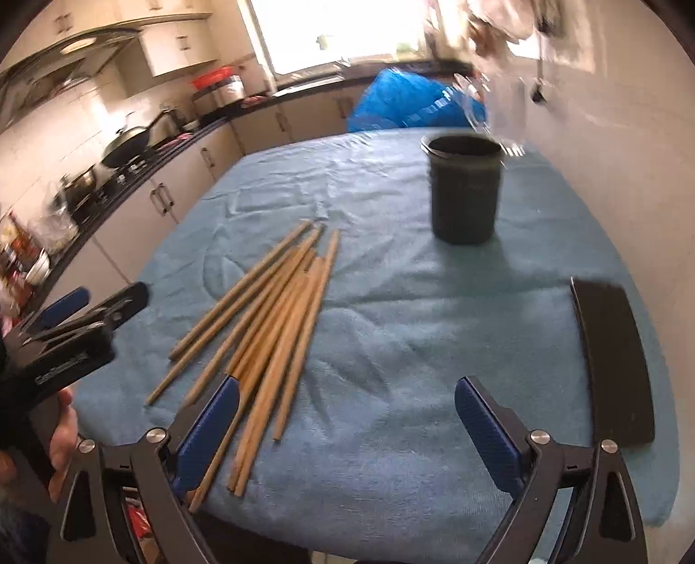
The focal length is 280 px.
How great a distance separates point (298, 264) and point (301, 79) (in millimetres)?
1974

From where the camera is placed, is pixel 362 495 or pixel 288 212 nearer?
pixel 362 495

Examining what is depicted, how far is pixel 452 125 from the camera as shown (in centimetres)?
59.2

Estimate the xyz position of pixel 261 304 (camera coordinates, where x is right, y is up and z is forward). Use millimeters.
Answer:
(-88, -22, 275)

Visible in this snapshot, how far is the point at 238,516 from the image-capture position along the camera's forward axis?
133 millimetres

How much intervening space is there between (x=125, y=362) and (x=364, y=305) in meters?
0.301

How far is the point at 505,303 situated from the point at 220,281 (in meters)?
0.314

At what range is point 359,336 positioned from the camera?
22.8cm

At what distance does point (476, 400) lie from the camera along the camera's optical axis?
0.282 ft

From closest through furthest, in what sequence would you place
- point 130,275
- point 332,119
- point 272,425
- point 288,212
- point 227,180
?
1. point 272,425
2. point 288,212
3. point 227,180
4. point 130,275
5. point 332,119

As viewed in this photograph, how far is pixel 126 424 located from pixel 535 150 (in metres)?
0.777

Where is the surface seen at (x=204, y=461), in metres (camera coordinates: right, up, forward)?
(-0.048, -0.059, 0.070)

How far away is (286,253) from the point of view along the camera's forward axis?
0.323 metres

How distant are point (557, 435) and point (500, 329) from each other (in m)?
0.100

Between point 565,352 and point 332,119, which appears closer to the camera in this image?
point 565,352

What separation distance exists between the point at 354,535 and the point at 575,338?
22.8 centimetres

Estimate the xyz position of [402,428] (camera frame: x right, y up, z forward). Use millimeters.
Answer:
(38, -98, 168)

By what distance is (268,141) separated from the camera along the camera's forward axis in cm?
155.1

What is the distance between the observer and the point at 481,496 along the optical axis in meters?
0.120

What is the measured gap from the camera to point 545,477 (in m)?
0.044

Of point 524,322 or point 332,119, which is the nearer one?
point 524,322

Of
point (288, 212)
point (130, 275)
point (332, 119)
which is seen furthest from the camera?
point (332, 119)

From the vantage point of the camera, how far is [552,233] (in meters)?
0.266
